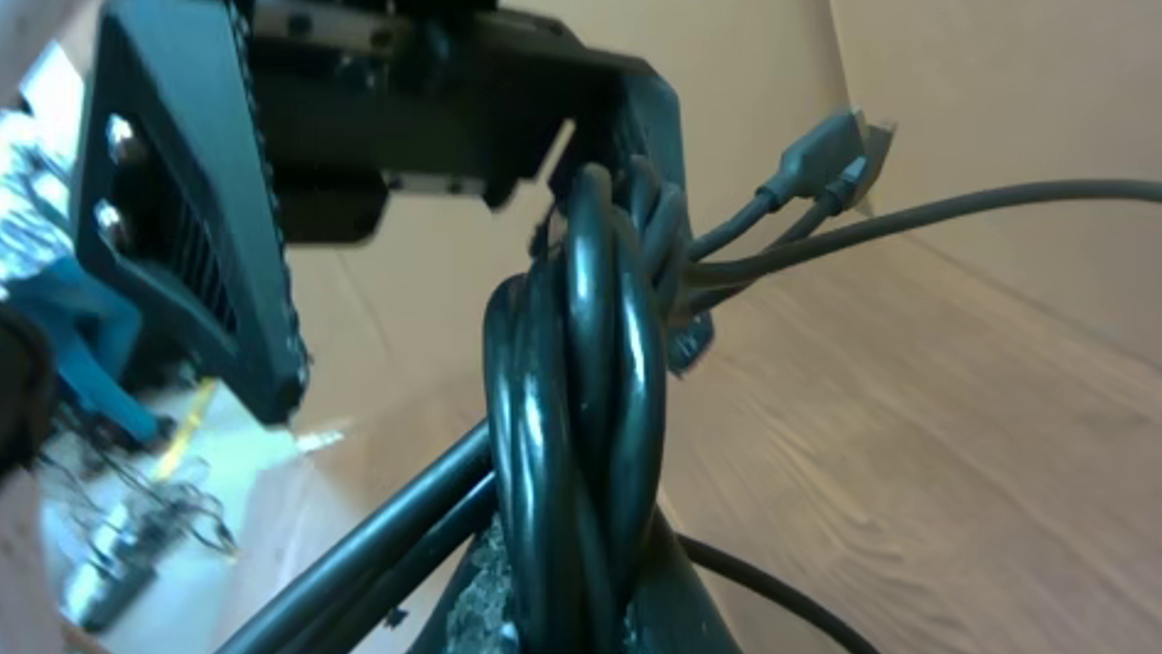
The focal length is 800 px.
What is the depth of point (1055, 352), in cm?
66.4
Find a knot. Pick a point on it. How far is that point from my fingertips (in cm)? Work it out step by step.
Where the fingertips would meet: at (601, 533), depth ≈ 9.5 cm
Knot: at (573, 318), depth ≈ 8.4 cm
Forward = object depth − fingertip depth = 8.4 − 9.5 = -1.1 cm
Right of the fingertips ≈ -0.3 cm
Down from the fingertips ≈ -2.7 cm
Total distance = √(forward² + right² + down²) = √((-1.1)² + (-0.3)² + (-2.7)²) = 2.9 cm
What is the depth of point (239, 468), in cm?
282.5
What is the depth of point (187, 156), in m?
0.14
